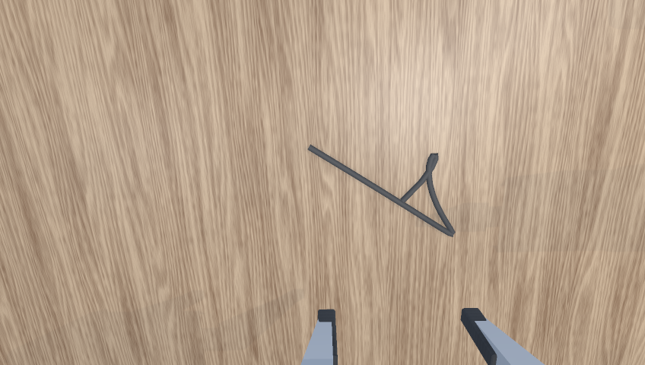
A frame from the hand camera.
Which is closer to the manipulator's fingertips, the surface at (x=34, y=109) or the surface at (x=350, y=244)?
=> the surface at (x=350, y=244)
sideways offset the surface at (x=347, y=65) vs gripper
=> left: 0.8 in
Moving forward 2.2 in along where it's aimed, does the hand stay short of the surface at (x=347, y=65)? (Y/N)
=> Y
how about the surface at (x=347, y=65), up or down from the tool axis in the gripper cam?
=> up
